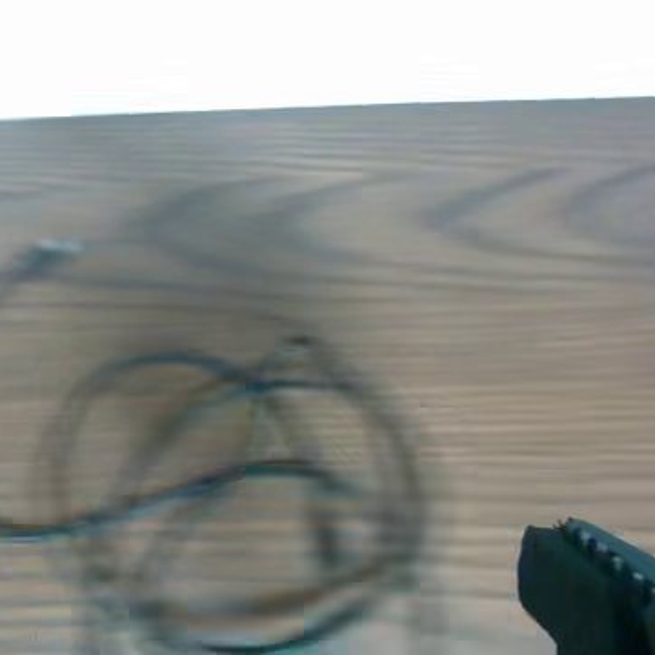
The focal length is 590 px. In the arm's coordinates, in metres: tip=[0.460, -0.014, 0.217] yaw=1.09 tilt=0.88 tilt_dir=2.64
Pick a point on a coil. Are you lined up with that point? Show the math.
Coil: pixel (246, 463)
Where the gripper would land if lowered vertically: (233, 574)
Gap right in the image ≈ 0.005 m
Gap up in the image ≈ 0.057 m
Image right, in the arm's axes = (cos(yaw), sin(yaw)) = (cos(1.09), sin(1.09)) = (0.462, 0.887)
Image up, in the arm's axes = (-sin(yaw), cos(yaw)) = (-0.887, 0.462)
Move = gap right · image right + gap up · image up = 0.005 · (0.462, 0.887) + 0.057 · (-0.887, 0.462) = (-0.048, 0.031) m
New position = tip + move = (0.460, -0.014) + (-0.048, 0.031) = (0.412, 0.017) m
Length of the move = √((-0.048)² + 0.031²) = 0.057 m
Lined up (within 0.02 m)? 0.057 ≥ 0.02, so no
